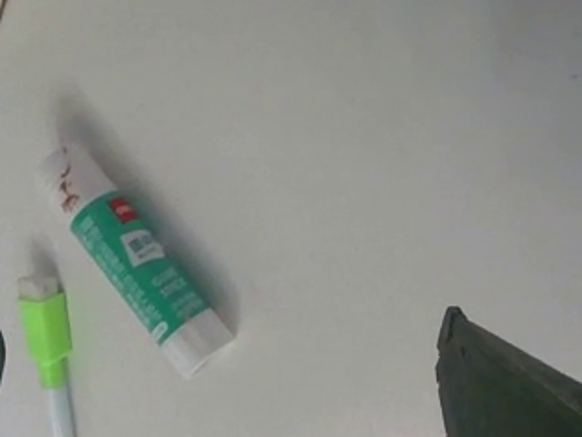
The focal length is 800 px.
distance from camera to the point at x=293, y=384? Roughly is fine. 235 millimetres
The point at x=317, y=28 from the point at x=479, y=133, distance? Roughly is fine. 49 millimetres
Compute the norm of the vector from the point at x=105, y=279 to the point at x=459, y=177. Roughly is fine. 129 millimetres
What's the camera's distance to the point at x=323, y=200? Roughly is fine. 215 millimetres
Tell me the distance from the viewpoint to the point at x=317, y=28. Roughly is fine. 204 millimetres
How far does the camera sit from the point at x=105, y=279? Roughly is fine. 266 millimetres
